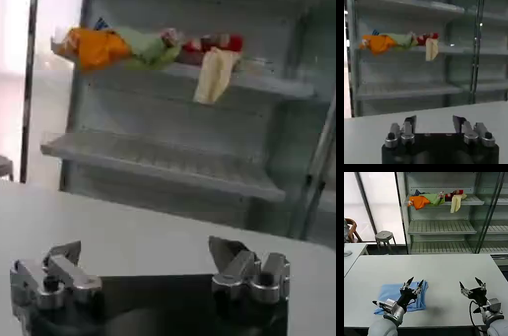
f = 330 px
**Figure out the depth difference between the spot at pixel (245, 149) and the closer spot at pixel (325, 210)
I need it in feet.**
1.2 ft

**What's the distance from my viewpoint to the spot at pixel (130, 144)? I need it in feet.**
4.7 ft

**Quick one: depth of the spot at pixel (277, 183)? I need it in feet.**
4.3 ft

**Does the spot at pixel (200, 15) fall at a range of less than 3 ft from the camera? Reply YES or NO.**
NO

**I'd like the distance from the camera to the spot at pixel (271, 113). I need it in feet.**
4.8 ft

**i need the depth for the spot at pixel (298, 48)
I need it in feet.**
4.6 ft

